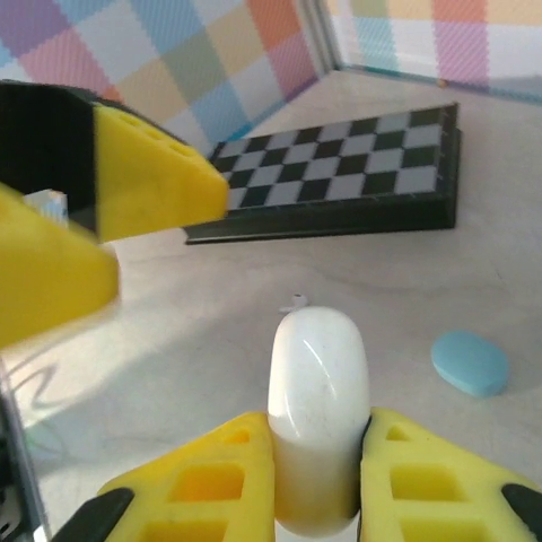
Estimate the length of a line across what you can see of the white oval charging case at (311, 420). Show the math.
Real size: about 1.9 cm
Edge pixels: (268, 420), (367, 420)
Size in the image = 367 - 268 = 99 px
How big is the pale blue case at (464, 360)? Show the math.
Real size: about 6.1 cm
Edge pixels: (433, 344), (507, 382)
Size in the image = sqrt((507 - 433)^2 + (382 - 344)^2) = 83 px
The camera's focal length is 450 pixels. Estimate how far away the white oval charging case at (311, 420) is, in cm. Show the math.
Depth = focal length * real size / size in the image = 450 * 1.9 / 99 = 8.6 cm
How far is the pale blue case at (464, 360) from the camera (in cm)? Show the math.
Depth = focal length * real size / size in the image = 450 * 6.1 / 83 = 33.1 cm
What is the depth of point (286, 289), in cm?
49.3
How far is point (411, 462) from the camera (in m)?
0.070
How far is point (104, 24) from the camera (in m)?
0.622
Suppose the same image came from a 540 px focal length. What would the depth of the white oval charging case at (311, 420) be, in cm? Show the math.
Depth = focal length * real size / size in the image = 540 * 1.9 / 99 = 10.4 cm
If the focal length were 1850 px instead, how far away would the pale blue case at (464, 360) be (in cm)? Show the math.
Depth = focal length * real size / size in the image = 1850 * 6.1 / 83 = 136.0 cm
